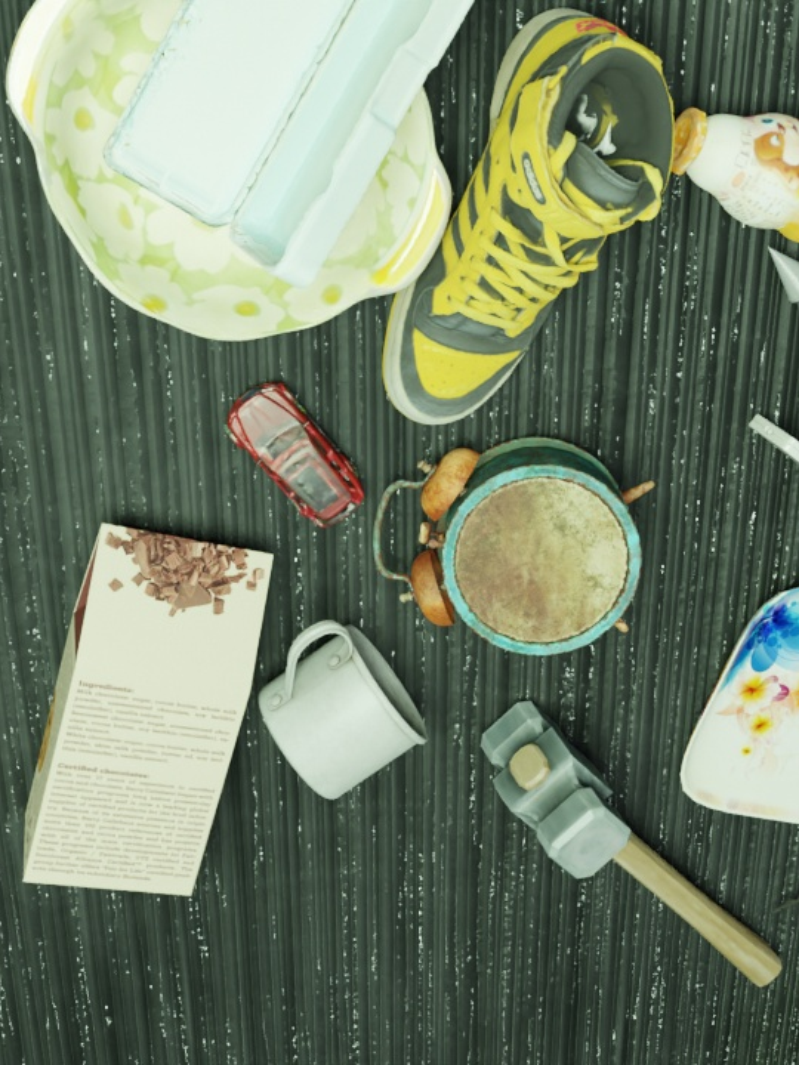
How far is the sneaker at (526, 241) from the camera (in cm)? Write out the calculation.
Edge pixels: (612, 23), (428, 424)
Actual span across the view ~ 23.1 cm
Span in pixels = sqrt((612 - 428)**2 + (424 - 23)**2) = 441 px
Focal length ~ 1360 px
Distance from the camera = focal length * actual span / span in pixels = 1360 * 23.1 / 441 = 71.2 cm
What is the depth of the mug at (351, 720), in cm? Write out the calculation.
Edge pixels: (297, 635), (383, 768)
Actual span across the view ~ 9.3 cm
Span in pixels = sqrt((383 - 297)**2 + (768 - 635)**2) = 158 px
Distance from the camera = focal length * actual span / span in pixels = 1360 * 9.3 / 158 = 80.1 cm
